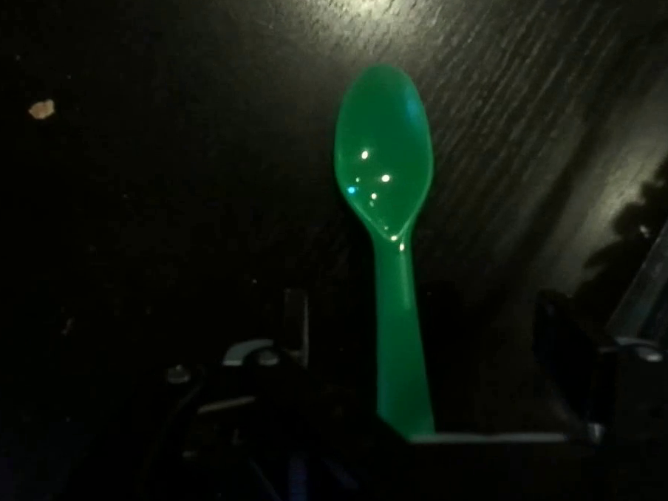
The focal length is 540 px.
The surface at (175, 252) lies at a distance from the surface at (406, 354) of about 86 mm.
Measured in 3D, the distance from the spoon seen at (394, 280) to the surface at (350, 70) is 74 mm.
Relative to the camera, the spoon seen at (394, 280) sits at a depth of 179 mm.
